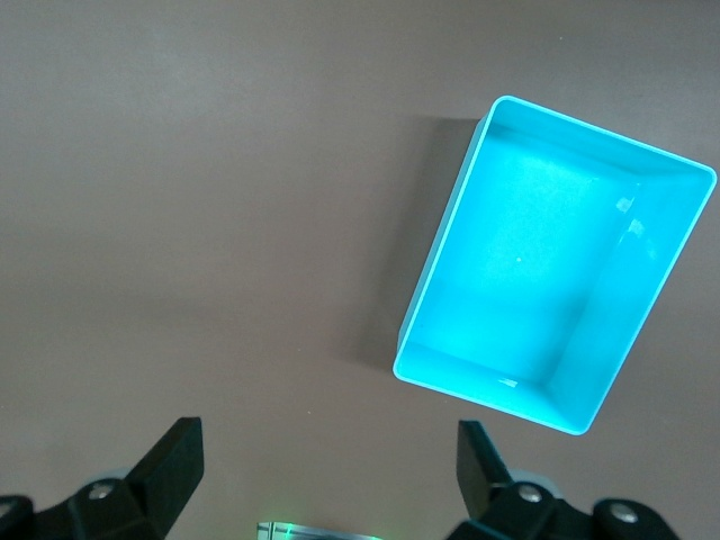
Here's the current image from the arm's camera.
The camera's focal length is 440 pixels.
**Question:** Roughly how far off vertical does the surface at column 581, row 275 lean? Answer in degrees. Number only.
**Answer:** 90

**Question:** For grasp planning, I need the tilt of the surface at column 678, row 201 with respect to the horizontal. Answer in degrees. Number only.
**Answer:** 89

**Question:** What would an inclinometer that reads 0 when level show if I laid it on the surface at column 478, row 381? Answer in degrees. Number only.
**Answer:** 89

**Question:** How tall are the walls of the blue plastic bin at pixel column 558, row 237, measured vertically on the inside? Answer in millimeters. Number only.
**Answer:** 109

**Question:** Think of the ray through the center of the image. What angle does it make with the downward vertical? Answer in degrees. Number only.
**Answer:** 13

